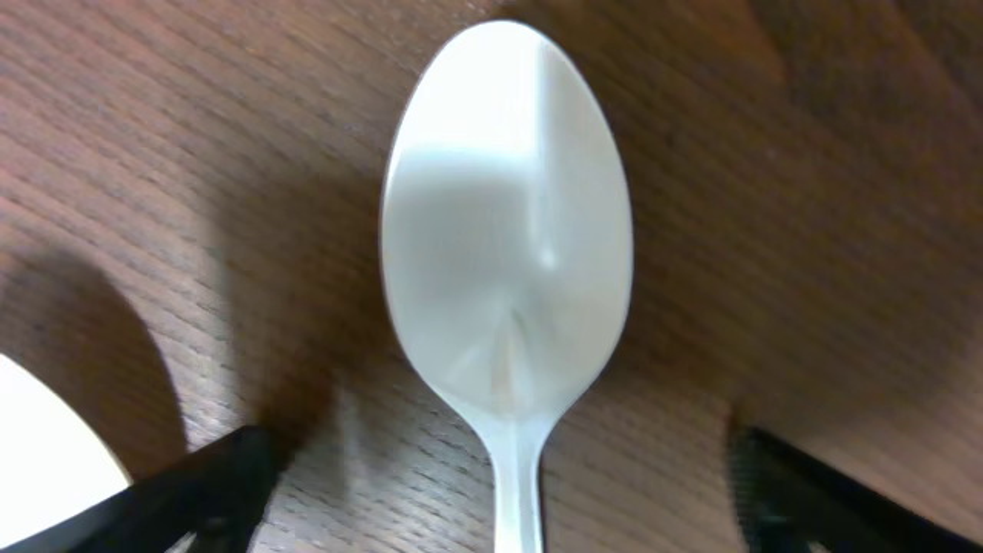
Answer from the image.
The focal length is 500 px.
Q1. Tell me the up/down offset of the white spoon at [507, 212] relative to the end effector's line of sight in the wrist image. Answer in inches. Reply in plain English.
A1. Around 1.9 in up, I think.

